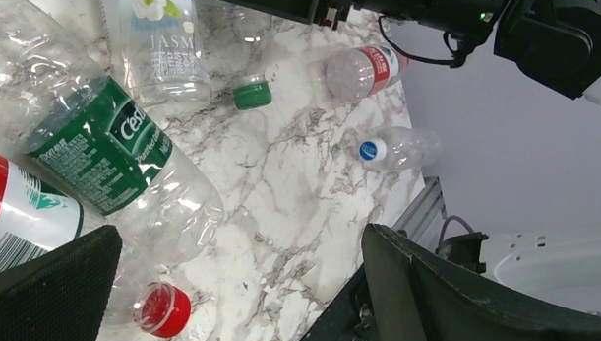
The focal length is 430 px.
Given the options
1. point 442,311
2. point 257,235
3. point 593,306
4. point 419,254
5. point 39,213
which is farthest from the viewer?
point 593,306

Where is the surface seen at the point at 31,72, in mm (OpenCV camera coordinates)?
(-131, -48, 196)

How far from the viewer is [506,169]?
78.6cm

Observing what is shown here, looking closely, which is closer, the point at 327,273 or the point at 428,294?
the point at 428,294

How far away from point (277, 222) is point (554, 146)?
540mm

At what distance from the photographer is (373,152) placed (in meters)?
0.557

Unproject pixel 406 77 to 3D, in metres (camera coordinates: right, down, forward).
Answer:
(0.193, -0.171, 0.810)

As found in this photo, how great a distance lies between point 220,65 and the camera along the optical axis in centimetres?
38.8

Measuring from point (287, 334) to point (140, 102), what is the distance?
28.0cm

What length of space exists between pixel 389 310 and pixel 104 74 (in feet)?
0.623

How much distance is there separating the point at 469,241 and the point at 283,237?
260mm

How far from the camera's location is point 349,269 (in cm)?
54.4

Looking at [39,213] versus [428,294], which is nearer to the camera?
[428,294]

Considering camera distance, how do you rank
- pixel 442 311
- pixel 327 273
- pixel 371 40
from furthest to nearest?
pixel 371 40
pixel 327 273
pixel 442 311

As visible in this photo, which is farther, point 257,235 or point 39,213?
point 257,235

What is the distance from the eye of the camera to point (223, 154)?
0.378 m

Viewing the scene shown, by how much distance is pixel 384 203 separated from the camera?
0.656m

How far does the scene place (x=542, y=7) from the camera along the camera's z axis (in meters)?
0.307

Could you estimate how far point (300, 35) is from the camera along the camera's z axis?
0.509m

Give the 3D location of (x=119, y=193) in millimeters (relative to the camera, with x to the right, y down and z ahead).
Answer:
(-101, 13, 228)

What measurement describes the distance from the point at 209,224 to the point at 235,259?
4.27 inches

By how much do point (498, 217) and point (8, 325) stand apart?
859 millimetres

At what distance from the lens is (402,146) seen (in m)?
0.596
